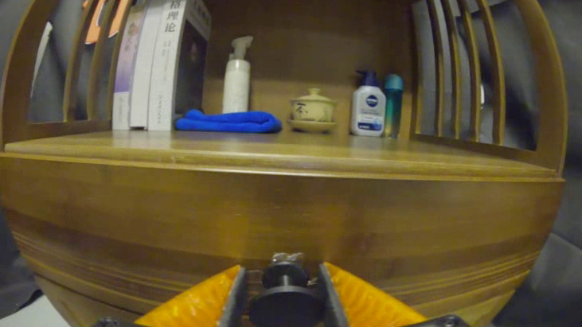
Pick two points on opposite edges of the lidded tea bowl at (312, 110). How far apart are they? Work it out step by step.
Physical span ≈ 6.9 cm
Edges: (290, 109), (333, 111)
Span in the image = sqrt((333 - 290)^2 + (111 - 109)^2) = 43 px
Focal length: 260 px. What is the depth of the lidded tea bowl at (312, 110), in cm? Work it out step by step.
Distance from the camera = focal length * physical span / span in the image = 260 * 6.9 / 43 = 41.7 cm
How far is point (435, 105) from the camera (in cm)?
37.5
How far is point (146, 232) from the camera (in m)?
0.13
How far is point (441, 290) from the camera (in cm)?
14.4
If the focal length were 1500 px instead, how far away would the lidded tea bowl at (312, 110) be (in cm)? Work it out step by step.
Distance from the camera = focal length * physical span / span in the image = 1500 * 6.9 / 43 = 240.7 cm
